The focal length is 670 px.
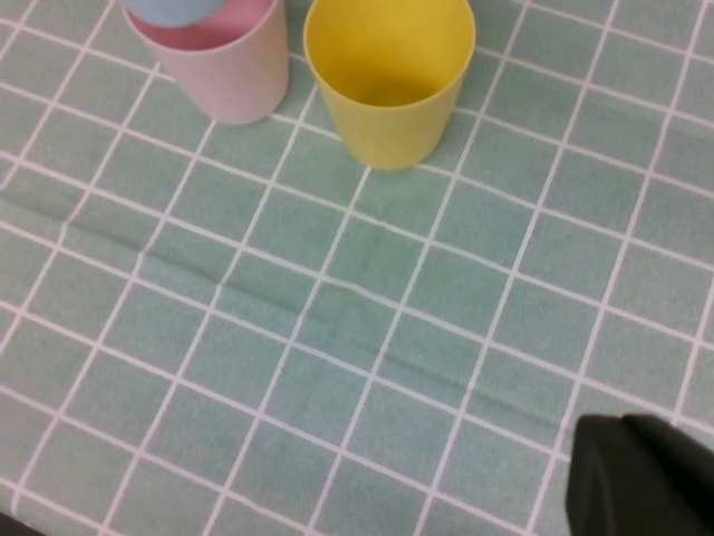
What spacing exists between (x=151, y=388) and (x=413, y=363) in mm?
138

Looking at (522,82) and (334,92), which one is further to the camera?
(522,82)

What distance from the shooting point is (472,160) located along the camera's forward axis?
0.381 metres

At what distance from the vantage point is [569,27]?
0.400 m

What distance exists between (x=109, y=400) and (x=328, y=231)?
14.6cm

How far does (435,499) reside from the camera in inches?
13.08

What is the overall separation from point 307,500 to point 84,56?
295 mm

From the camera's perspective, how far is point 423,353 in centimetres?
35.2

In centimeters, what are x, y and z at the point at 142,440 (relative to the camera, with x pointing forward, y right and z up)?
(35.0, -10.6, -8.5)

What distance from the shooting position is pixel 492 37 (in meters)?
0.401

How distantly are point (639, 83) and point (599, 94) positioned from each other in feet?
0.079

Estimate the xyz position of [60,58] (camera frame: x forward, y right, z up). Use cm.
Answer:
(41.7, -17.6, 13.3)

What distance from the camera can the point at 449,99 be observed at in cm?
31.5

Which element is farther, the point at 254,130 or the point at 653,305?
the point at 254,130

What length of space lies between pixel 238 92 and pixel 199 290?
109 mm

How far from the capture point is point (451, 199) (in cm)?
37.5

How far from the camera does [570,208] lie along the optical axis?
14.58 inches

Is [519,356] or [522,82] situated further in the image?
[522,82]

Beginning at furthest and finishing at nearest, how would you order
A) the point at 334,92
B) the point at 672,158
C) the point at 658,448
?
1. the point at 672,158
2. the point at 334,92
3. the point at 658,448

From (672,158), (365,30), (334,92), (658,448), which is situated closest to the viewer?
(658,448)

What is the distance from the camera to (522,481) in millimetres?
332

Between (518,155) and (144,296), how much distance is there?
0.222m

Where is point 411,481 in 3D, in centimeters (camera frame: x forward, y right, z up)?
(33.5, 3.1, -10.2)
